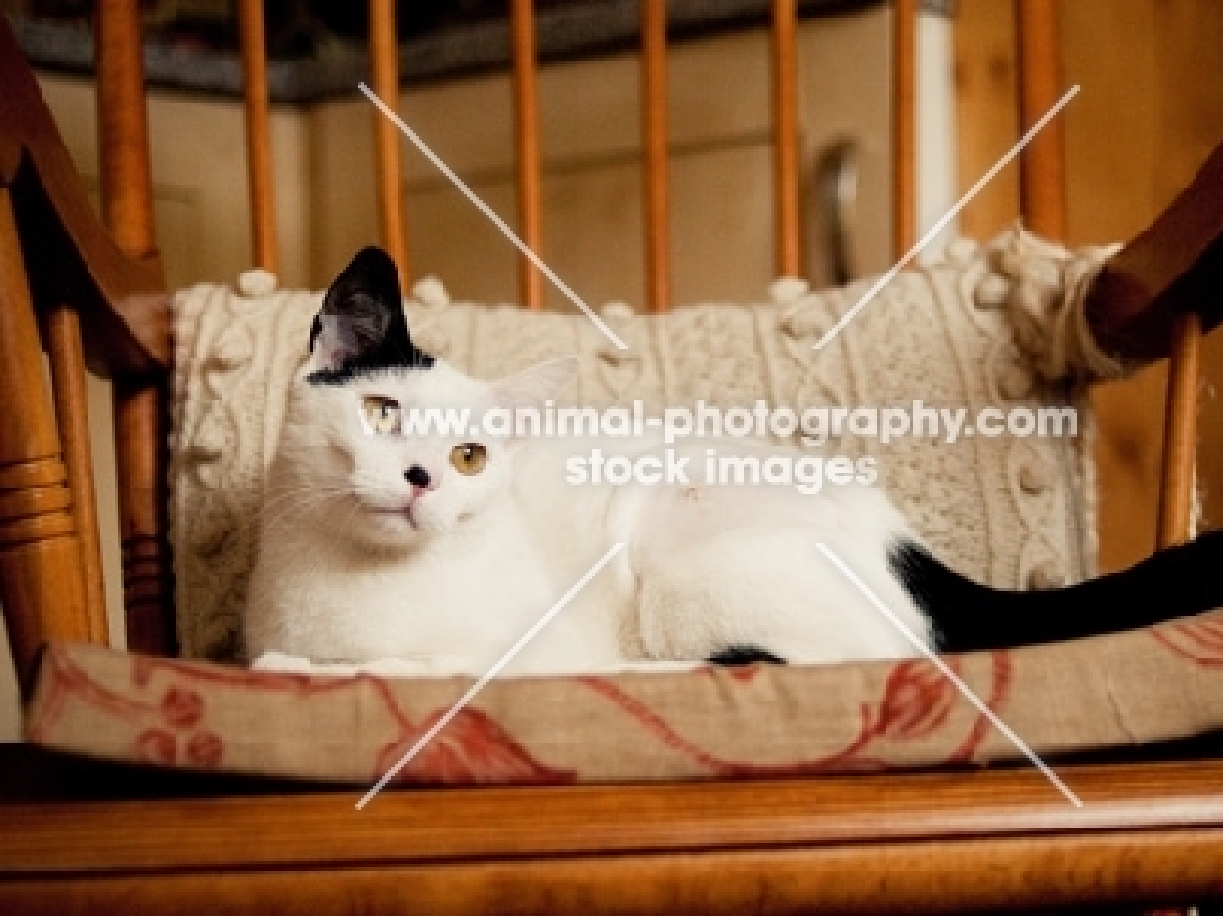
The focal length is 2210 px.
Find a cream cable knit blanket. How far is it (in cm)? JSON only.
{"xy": [693, 359], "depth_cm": 114.5}
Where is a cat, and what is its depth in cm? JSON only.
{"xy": [675, 568], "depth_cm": 95.1}
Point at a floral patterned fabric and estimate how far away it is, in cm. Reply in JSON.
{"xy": [702, 705], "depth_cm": 74.1}
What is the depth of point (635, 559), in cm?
99.1
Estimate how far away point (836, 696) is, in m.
0.749
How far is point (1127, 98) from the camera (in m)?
1.454
